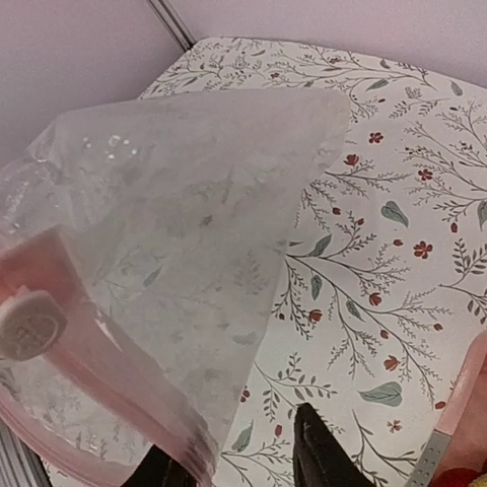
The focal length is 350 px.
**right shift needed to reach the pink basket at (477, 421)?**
Yes.

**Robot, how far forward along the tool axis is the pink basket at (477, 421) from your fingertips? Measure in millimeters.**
48

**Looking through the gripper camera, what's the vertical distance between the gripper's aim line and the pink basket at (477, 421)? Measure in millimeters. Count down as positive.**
108

